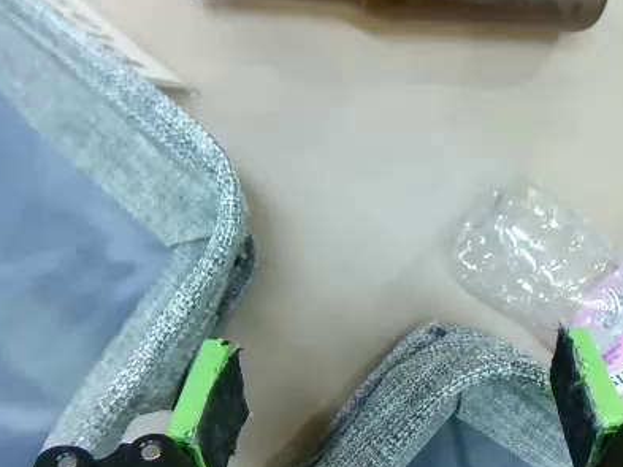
The photo places the spot at pixel <487, 466> at a depth of 0.25 m.
Relative to the camera, the squashed plastic bottle at <587, 296> sits at a depth of 0.22 m.
Looking through the camera, the spot at pixel <75, 235> is about 0.26 m away.
Going straight from the squashed plastic bottle at <587, 296> to the spot at pixel <194, 41> covers 0.22 m.
Looking through the camera, the spot at pixel <462, 73> is about 0.27 m away.
Looking through the camera, the spot at pixel <194, 41> is about 0.27 m away.
The estimated distance from the spot at pixel <406, 103> to the spot at pixel <546, 144> is 0.07 m.
